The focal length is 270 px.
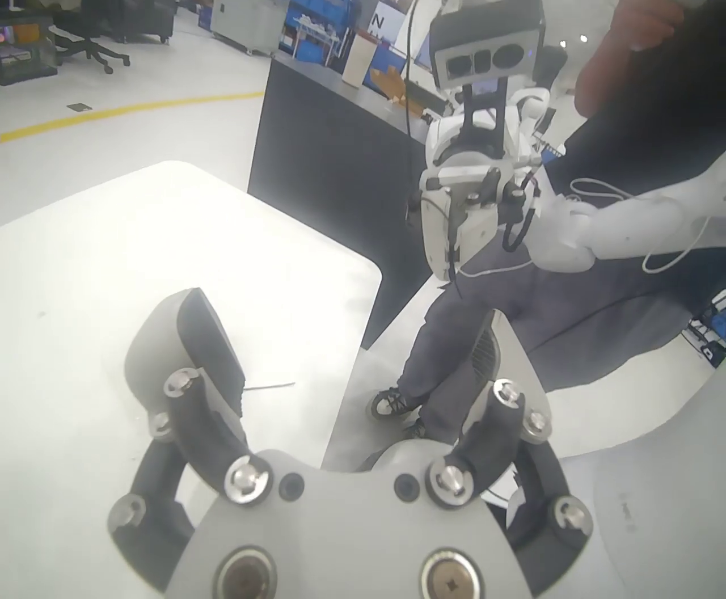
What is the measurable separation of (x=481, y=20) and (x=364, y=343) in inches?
49.75

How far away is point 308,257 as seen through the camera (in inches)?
23.97

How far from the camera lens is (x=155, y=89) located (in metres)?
2.24

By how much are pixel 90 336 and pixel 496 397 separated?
0.46 meters

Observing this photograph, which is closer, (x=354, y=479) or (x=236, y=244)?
(x=354, y=479)

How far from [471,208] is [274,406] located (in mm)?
342

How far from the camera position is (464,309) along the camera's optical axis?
2.276ft

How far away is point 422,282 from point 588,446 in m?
1.83

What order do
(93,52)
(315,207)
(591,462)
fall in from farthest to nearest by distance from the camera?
(93,52), (315,207), (591,462)

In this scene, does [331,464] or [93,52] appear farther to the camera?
[93,52]

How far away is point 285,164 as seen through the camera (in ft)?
2.80

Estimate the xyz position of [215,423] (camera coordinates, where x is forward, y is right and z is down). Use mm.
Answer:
(69, -36, 32)

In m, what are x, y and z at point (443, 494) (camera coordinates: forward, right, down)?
(0.055, 0.019, 0.040)

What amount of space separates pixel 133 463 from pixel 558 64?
104.44 inches

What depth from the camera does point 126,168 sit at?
1.49 meters

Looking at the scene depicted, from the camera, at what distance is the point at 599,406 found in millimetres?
2048

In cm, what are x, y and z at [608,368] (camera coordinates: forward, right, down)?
(51.5, 51.1, 14.0)

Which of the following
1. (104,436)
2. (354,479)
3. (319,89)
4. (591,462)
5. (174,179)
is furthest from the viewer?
(319,89)

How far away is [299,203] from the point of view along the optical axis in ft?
3.05

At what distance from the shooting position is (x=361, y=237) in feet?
3.12

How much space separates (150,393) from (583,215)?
58.4 cm

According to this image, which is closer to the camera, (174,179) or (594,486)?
(594,486)

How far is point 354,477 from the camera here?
0.199ft
